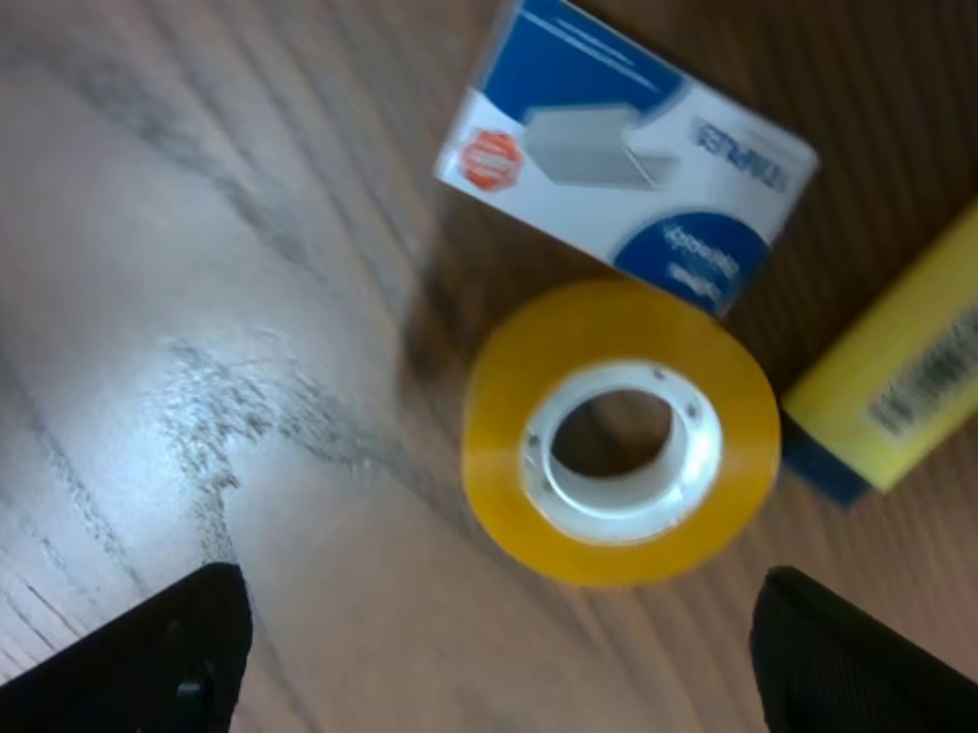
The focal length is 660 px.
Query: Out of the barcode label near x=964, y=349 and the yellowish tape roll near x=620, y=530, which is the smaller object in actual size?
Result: barcode label
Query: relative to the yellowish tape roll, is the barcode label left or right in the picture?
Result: right
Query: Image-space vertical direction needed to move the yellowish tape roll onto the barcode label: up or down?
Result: up
